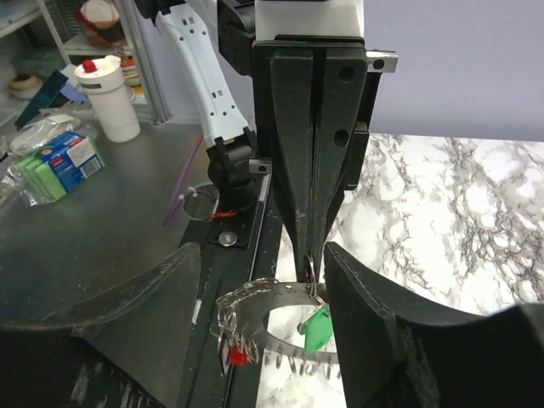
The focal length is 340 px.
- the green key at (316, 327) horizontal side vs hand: right
